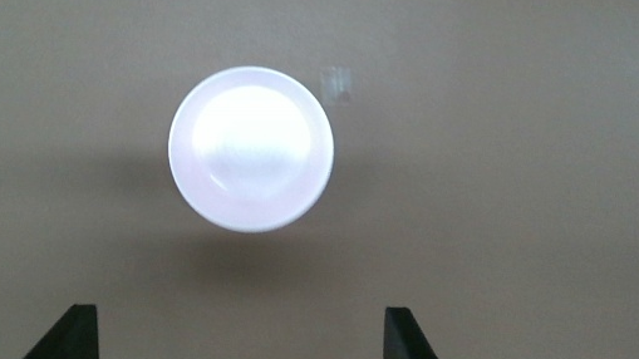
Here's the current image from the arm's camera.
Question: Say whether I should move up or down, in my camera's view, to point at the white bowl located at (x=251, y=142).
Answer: To point straight at the white bowl located at (x=251, y=142), the robot's hand shifts in its camera picture up.

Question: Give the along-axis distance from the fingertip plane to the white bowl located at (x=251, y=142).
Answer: The forward distance from the fingertips along the gripper's pointing direction to the white bowl located at (x=251, y=142) is 23.2 cm.

